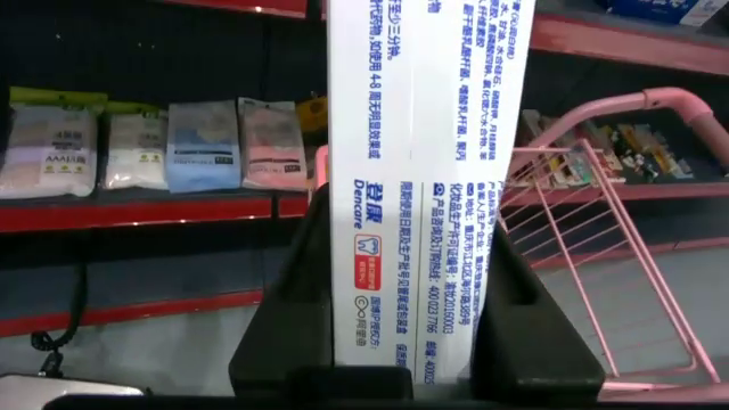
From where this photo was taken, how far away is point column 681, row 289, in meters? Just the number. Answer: 1.52
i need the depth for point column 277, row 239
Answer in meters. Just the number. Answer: 1.09
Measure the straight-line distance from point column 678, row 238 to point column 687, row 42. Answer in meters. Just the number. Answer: 1.40
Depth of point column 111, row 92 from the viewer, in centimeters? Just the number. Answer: 75
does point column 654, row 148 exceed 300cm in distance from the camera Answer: No
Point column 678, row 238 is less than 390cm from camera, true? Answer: Yes
